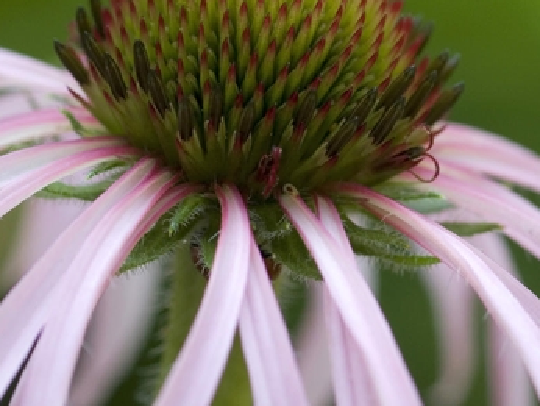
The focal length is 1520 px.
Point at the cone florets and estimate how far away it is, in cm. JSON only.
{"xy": [262, 63], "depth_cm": 11.1}
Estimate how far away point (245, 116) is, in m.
0.10
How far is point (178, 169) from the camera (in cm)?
10.5
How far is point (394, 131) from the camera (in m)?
0.11
